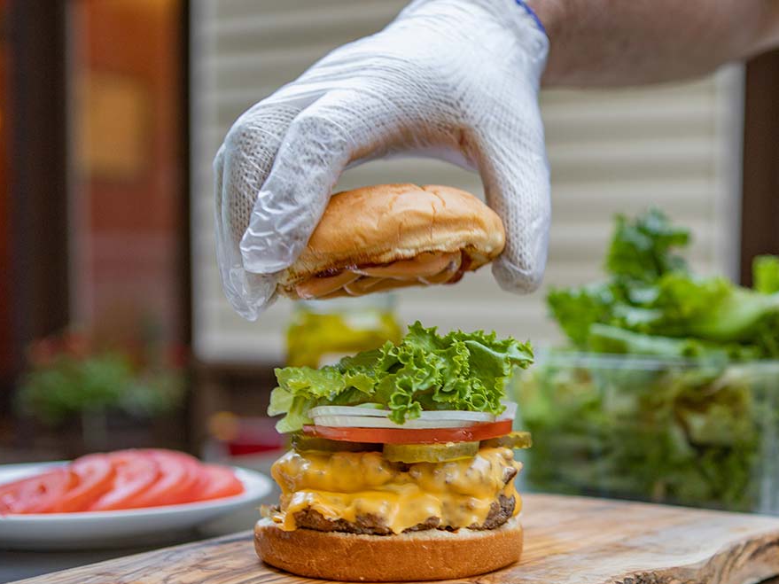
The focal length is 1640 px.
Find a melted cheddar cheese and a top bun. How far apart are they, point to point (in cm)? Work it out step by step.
Melted cheddar cheese: at (394, 488), depth ≈ 68.7 cm
Top bun: at (393, 241), depth ≈ 68.0 cm
Offset across the image ≈ 10.3 cm
Depth offset = 68.7 − 68.0 = 0.7 cm
Distance = √(offset across the image² + depth offset²) = √(10.3² + 0.7²) = 10.3 cm
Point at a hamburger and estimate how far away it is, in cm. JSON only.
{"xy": [400, 462], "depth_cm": 69.0}
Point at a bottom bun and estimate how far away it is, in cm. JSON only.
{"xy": [389, 553], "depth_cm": 66.9}
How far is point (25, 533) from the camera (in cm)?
75.7
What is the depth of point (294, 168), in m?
0.665
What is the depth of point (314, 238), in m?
0.680
